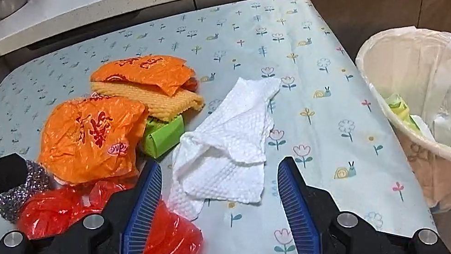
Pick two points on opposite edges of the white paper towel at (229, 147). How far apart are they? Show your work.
True size: about 7.3 cm
Edge pixels: (180, 139), (265, 154)
Size in pixels = sqrt((265 - 180)^2 + (154 - 139)^2) = 86 px
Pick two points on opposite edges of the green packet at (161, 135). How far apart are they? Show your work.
True size: about 3.2 cm
Edge pixels: (161, 121), (162, 155)
Size in pixels = sqrt((162 - 161)^2 + (155 - 121)^2) = 34 px
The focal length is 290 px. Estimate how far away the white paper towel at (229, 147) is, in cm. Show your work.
Distance from the camera = focal length * true size / size in pixels = 290 * 7.3 / 86 = 24.6 cm
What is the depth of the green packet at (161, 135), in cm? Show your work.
Distance from the camera = focal length * true size / size in pixels = 290 * 3.2 / 34 = 27.3 cm
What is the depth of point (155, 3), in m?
0.503
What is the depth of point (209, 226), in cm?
20.7
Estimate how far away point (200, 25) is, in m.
0.459
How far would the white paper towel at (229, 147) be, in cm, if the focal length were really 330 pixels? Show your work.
Distance from the camera = focal length * true size / size in pixels = 330 * 7.3 / 86 = 28.0 cm
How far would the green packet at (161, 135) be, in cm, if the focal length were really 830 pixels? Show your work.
Distance from the camera = focal length * true size / size in pixels = 830 * 3.2 / 34 = 78.1 cm
